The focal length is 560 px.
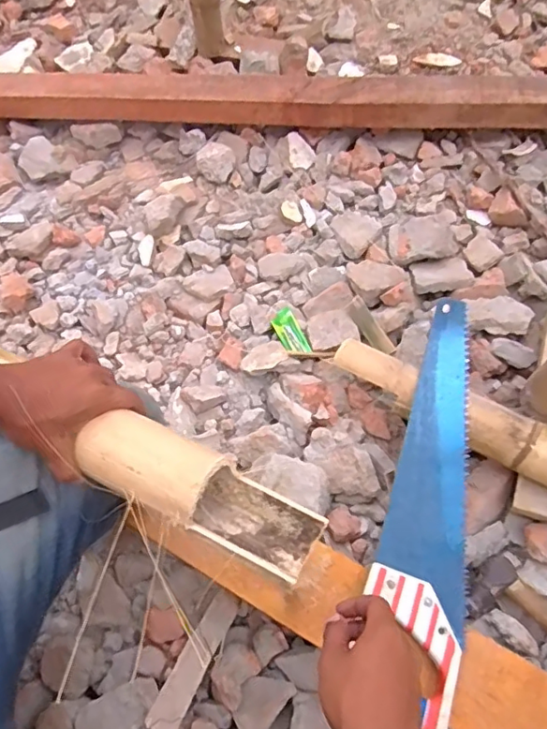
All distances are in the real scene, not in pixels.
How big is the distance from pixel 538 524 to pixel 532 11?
116.4 cm

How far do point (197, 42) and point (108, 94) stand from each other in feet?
0.928

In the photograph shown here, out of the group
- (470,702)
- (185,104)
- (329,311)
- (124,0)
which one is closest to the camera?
(470,702)

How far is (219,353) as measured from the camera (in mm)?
876

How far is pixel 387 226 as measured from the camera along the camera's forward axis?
3.247ft

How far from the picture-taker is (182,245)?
3.233ft

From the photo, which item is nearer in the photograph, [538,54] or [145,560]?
[145,560]

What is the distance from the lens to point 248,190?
1.083 m

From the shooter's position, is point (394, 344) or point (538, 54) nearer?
point (394, 344)

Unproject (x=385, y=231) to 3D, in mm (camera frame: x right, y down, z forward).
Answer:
(196, -233, 983)

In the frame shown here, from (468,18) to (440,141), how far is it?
0.412m

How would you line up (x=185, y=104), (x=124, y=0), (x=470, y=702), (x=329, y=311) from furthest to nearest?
(x=124, y=0) > (x=185, y=104) > (x=329, y=311) > (x=470, y=702)

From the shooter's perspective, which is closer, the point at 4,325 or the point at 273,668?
the point at 273,668

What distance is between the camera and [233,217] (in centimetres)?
103.0

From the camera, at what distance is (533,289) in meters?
0.912

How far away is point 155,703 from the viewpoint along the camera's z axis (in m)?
0.637

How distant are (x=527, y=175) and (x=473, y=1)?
56.3 cm

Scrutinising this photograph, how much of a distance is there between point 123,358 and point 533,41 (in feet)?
3.646

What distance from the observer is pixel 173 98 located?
42.89 inches

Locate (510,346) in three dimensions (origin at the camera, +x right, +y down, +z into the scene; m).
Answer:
(0.363, -0.028, 0.861)

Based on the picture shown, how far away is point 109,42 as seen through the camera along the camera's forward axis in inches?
50.39

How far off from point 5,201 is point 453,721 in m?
1.084

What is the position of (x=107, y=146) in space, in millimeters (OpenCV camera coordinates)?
(-343, -450, 1157)
